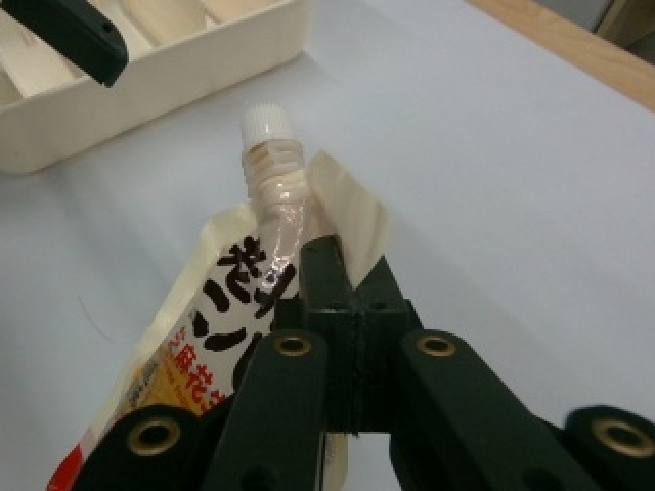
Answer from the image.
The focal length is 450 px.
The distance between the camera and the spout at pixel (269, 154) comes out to 119 mm.
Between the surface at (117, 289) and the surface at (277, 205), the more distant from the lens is the surface at (117, 289).
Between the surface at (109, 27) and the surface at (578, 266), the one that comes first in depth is the surface at (109, 27).
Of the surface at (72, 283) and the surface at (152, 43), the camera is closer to the surface at (72, 283).
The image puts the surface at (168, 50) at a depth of 236 mm.
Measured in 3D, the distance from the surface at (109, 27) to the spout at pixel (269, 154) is 82 mm.
